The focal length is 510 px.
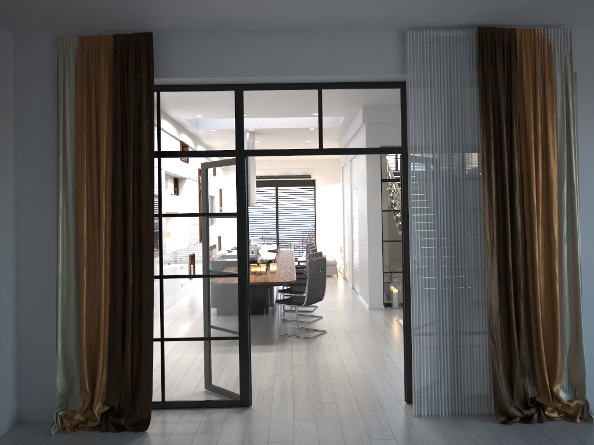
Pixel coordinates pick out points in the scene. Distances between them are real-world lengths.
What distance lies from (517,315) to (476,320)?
0.31 m

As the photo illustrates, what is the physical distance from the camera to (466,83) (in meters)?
4.07

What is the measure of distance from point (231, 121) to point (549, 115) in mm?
2547

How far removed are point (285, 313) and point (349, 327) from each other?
1.41 metres

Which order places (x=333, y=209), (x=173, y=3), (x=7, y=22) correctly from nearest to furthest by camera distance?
(x=173, y=3) < (x=7, y=22) < (x=333, y=209)

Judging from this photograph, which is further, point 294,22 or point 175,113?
point 175,113

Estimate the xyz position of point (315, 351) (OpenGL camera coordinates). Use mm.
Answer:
(212, -1654, -5966)

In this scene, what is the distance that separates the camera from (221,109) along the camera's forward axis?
4.31 metres

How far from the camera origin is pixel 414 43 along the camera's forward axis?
4068 mm

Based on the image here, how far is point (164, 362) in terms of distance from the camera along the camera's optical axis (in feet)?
14.1

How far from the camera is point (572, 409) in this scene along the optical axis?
3921 mm

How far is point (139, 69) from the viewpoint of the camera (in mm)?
4006

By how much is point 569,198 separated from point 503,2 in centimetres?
160

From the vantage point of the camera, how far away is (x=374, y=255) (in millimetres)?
8494

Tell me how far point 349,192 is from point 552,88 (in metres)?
7.05

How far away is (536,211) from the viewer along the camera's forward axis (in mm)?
3970

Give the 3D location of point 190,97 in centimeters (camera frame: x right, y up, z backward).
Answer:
(-89, 94, -431)

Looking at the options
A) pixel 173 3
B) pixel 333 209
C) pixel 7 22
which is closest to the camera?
pixel 173 3

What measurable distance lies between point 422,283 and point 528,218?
968 millimetres

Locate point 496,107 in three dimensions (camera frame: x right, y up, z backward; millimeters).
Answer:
(1556, 794, -4016)

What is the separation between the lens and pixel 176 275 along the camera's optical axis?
4289mm

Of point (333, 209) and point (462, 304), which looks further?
point (333, 209)

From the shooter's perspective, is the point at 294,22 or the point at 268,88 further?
the point at 268,88
